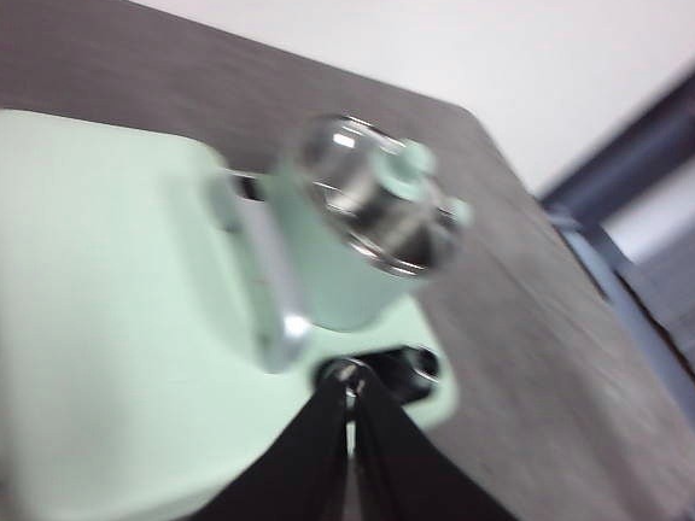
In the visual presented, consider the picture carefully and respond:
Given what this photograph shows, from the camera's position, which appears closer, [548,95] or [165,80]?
[165,80]

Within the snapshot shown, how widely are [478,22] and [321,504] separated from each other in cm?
96.8

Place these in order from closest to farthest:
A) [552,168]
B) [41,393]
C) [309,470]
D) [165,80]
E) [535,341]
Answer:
[309,470]
[41,393]
[165,80]
[535,341]
[552,168]

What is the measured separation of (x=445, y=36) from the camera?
919 millimetres

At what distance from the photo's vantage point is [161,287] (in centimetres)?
32.4

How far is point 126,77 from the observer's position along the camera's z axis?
1.825 ft

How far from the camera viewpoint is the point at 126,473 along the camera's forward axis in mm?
254

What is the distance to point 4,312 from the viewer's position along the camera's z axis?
266mm

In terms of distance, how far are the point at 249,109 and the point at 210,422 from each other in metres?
0.451

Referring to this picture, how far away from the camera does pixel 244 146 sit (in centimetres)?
60.5

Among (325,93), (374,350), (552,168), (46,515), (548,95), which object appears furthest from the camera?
(552,168)

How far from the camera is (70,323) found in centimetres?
28.0

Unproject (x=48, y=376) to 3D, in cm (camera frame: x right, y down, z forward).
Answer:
(-14.0, 5.4, 25.9)

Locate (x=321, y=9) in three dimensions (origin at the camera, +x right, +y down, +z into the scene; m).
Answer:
(-0.037, -0.357, 0.776)

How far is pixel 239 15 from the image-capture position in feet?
2.392

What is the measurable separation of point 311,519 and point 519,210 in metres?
0.944

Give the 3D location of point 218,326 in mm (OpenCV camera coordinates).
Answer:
(-77, 40, 331)

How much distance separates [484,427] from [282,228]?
1.035ft

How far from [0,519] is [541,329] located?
661mm

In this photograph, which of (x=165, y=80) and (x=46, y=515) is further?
(x=165, y=80)

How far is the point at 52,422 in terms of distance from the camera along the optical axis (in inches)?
9.79

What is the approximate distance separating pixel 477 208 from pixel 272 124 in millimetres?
369

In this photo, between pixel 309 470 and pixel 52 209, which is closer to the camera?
pixel 309 470
